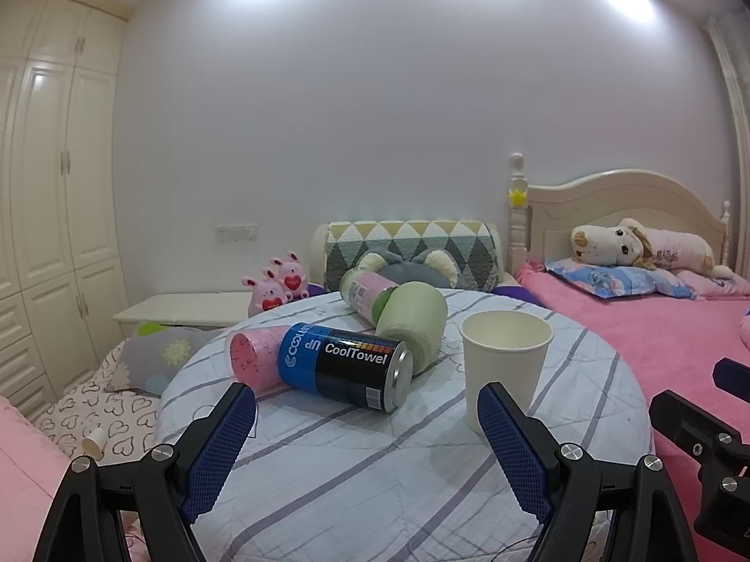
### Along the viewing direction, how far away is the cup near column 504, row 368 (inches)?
7.6

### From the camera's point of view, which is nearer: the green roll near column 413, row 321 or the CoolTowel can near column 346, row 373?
CoolTowel can

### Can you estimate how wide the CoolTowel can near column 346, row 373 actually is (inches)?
2.4

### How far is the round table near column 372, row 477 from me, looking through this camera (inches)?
7.5

